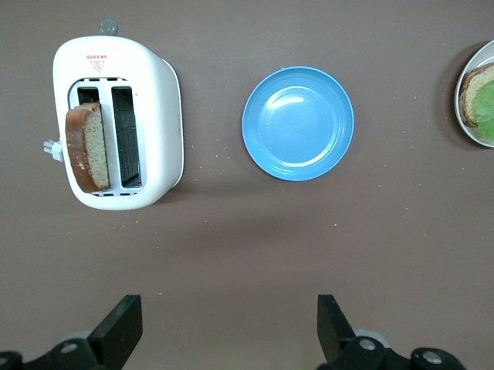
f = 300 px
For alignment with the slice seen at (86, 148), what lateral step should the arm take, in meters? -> Left: 0.172 meters.
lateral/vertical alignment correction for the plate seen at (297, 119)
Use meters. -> Right: 0.096 meters, up: 0.152 meters.
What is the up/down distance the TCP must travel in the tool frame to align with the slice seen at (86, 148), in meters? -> Up: 0.092 meters.
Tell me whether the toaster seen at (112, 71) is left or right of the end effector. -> Left.
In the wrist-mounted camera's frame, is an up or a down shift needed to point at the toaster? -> Up.
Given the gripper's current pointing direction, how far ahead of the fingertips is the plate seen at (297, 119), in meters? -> Roughly 0.391 meters.
